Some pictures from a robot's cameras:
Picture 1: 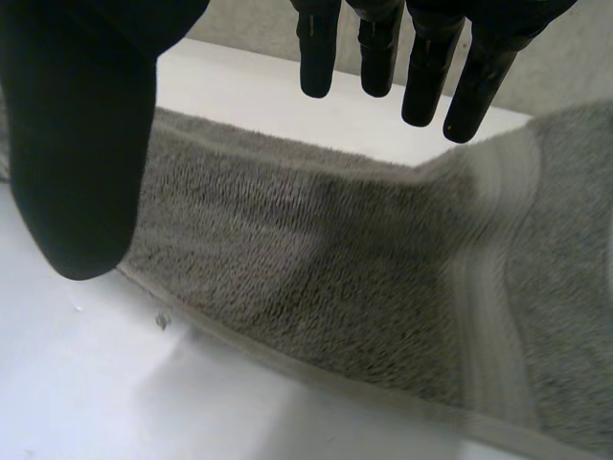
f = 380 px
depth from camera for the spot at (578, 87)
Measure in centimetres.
Approximately 54.4 cm
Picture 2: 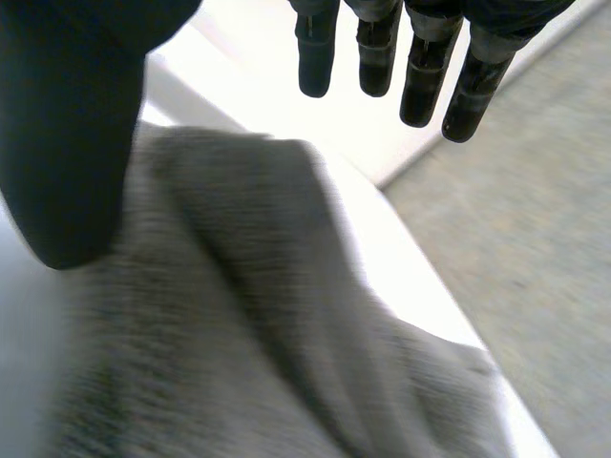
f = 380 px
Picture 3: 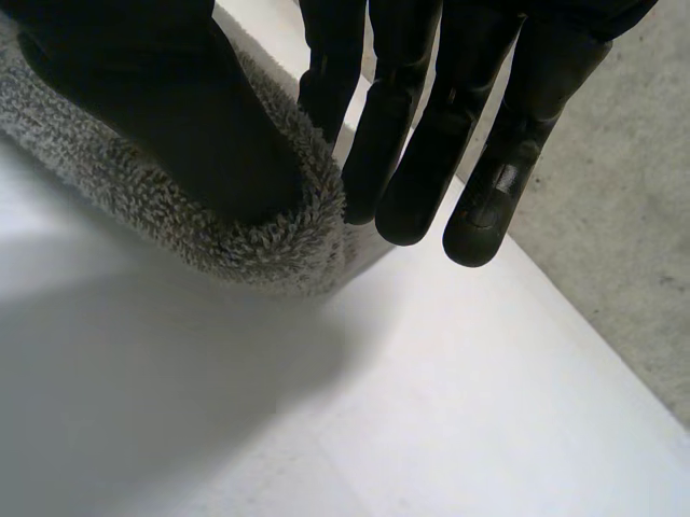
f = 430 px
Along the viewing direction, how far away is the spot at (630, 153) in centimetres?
Approximately 53.4 cm
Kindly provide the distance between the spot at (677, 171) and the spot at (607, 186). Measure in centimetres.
Approximately 7.4 cm
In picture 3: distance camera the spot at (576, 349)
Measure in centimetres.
Approximately 52.7 cm
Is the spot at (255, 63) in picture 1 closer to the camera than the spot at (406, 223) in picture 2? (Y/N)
Y
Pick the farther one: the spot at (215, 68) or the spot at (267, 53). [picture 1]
The spot at (267, 53)
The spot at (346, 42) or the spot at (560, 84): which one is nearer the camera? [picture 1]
The spot at (560, 84)
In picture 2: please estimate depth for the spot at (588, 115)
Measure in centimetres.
Approximately 63.2 cm
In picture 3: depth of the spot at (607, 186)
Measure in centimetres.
Approximately 55.2 cm
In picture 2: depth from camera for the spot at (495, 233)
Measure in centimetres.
Approximately 65.8 cm
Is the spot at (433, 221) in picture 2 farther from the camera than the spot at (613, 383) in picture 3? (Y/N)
Y
